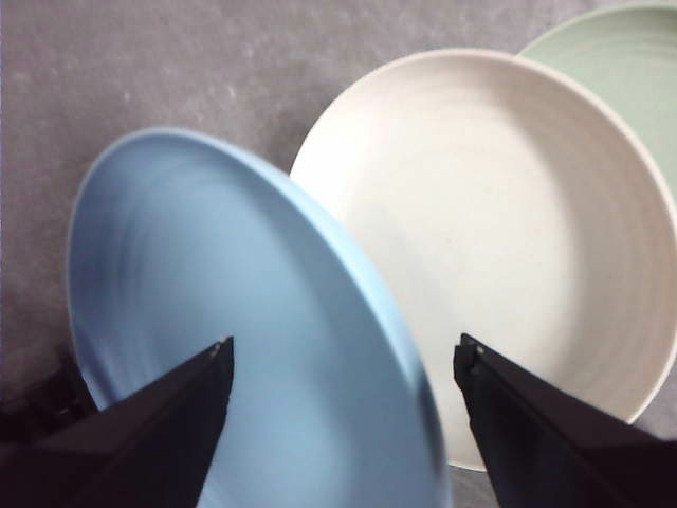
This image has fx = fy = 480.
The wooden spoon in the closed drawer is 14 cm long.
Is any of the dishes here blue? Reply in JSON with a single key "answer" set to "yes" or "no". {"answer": "yes"}
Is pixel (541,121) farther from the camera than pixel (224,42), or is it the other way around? pixel (224,42)
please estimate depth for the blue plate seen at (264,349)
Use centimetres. 18.5
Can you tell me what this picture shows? A dark gripper is around a tilted blue dish, with a cream dish and a pale green dish lying on a grey surface beside it.
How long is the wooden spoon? 14 cm
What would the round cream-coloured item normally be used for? Serving or holding food
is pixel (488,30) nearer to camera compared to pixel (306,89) No.
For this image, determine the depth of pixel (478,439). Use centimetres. 11.8
